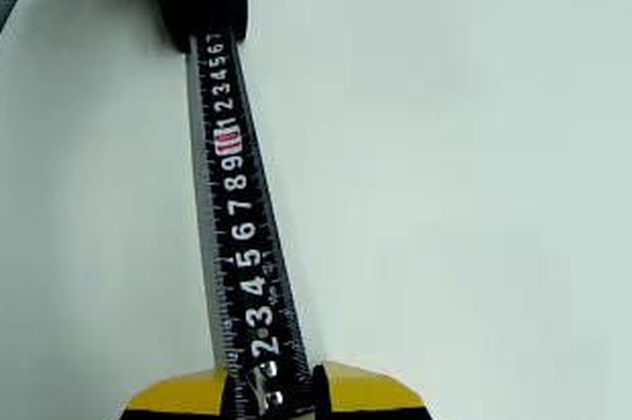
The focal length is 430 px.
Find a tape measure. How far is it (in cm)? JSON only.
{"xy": [257, 329], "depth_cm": 12.8}
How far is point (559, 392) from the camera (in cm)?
10.8
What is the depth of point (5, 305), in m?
0.142
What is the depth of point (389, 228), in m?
0.152
